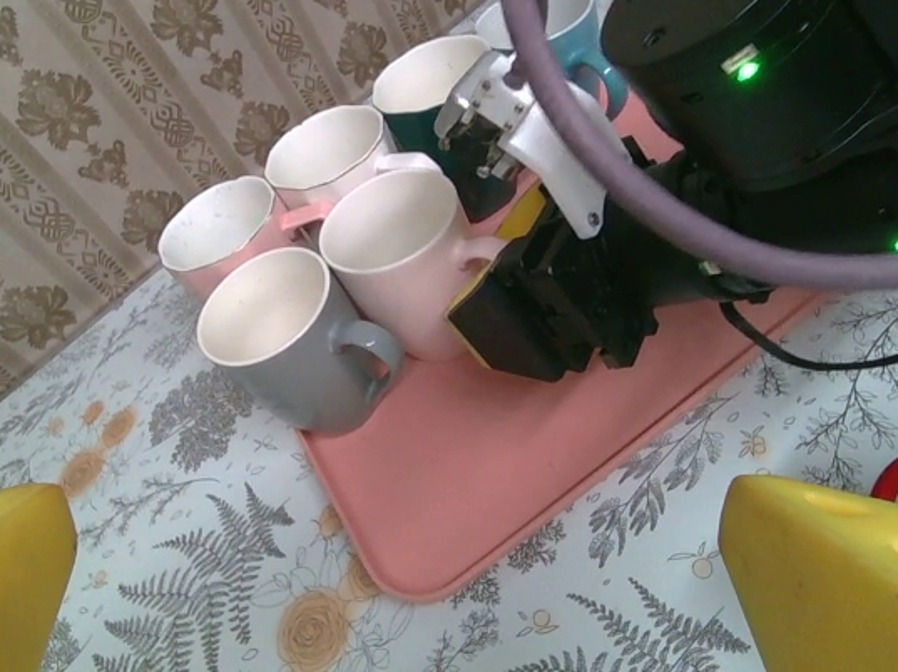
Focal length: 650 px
* **required fingertip move to reach the light blue mug at (571, 27):** 0.116 meters to the right / 0.032 meters up / 0.366 meters forward
* **TCP lateral offset to the pink mug at (233, 221):** 0.101 meters to the left
* **the grey mug at (318, 371) lateral side relative to the gripper:** left
* **camera depth of the pink mug at (233, 221):** 0.430 meters
* **axial distance tip to the grey mug at (318, 371):** 0.214 meters
